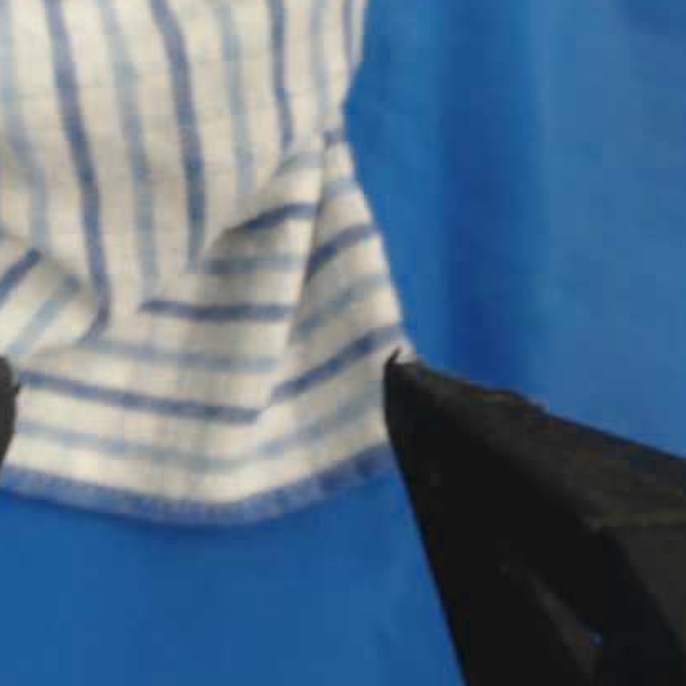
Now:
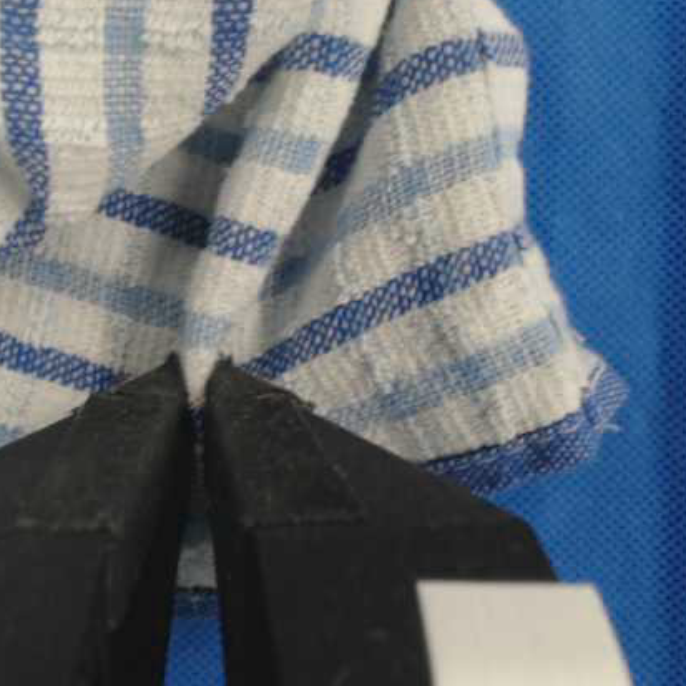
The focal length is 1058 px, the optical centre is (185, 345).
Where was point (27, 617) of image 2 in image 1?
on the gripper
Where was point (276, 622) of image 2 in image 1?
on the gripper
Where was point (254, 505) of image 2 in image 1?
on the gripper
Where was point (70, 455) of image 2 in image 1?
on the gripper
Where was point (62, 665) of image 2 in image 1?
on the gripper
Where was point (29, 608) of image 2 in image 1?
on the gripper
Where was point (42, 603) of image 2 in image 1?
on the gripper
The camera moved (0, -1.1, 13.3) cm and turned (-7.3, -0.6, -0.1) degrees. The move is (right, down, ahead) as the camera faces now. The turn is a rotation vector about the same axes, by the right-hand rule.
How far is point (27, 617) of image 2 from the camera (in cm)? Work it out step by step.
Match in image 1: it moves with the camera, so can't triangulate
Depth by eye ≈ 7.5 cm
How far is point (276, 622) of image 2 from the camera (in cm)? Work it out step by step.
Match in image 1: it moves with the camera, so can't triangulate
Depth by eye ≈ 7.6 cm
